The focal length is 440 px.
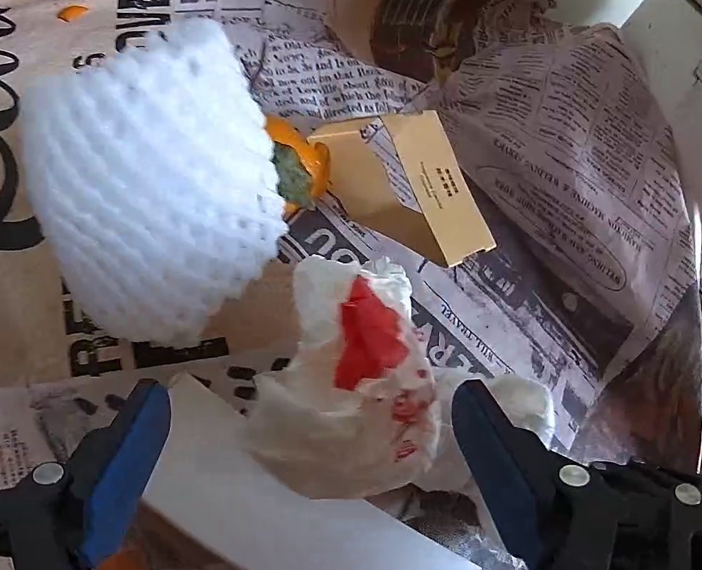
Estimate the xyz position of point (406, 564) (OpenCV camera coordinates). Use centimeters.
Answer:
(2.4, 11.1, 14.7)

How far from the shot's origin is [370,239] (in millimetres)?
229

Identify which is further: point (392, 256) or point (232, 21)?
point (232, 21)

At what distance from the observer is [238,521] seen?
134 mm

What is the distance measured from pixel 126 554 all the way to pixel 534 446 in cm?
14.6

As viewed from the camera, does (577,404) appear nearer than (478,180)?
Yes

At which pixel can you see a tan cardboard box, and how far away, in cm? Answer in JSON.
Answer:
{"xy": [414, 183], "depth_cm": 18.7}

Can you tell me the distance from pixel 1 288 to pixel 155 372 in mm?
82

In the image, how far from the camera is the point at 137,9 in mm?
245

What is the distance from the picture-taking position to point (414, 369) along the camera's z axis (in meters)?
0.118

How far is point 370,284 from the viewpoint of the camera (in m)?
0.126

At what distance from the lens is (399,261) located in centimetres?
22.9

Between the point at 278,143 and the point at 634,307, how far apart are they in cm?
23.6

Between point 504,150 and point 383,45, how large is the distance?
135 mm

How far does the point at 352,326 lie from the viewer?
11.9 centimetres

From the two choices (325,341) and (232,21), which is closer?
(325,341)

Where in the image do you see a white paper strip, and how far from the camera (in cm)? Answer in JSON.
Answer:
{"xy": [309, 531], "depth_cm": 14.1}

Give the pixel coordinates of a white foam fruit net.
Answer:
(150, 183)

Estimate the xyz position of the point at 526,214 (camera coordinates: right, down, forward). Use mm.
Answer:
(121, -47, 281)

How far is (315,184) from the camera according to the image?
0.200m
